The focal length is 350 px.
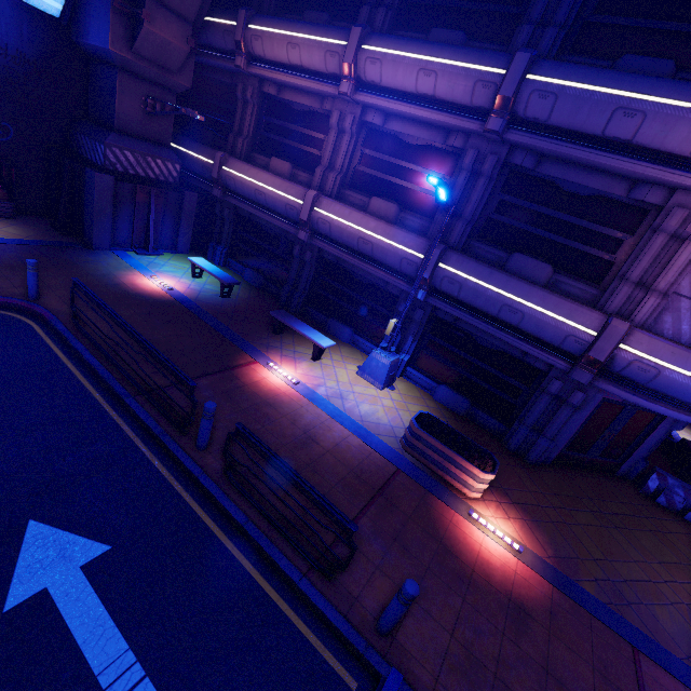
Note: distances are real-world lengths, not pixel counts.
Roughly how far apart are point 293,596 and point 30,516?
395 cm

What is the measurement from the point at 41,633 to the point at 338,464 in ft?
16.4

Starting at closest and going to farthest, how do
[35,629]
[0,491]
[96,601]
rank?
[35,629] < [96,601] < [0,491]

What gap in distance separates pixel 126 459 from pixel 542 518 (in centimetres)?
920

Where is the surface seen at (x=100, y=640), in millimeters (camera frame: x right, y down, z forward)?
(-2884, 3482, 4074)

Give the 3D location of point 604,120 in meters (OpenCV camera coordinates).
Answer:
(5.72, -4.98, 7.65)

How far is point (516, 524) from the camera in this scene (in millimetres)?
7875

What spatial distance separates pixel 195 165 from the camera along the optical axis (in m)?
15.0

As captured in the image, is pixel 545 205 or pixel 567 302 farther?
pixel 545 205

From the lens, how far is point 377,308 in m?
12.8

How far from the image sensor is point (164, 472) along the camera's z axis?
6254 mm

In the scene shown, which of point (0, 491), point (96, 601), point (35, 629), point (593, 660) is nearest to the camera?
point (35, 629)

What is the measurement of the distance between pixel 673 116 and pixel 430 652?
10737mm

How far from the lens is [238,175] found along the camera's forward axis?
1370cm

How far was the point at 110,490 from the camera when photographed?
5.64 m

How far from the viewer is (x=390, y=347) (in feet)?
36.9

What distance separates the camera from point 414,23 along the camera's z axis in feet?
34.3

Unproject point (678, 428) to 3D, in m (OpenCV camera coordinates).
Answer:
(10.24, 2.54, 10.62)

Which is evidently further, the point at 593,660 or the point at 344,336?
the point at 344,336

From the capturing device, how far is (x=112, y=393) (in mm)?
7414

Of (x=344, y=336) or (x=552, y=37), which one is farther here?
(x=344, y=336)

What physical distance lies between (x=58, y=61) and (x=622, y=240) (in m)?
19.5

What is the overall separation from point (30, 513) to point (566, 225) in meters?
12.7
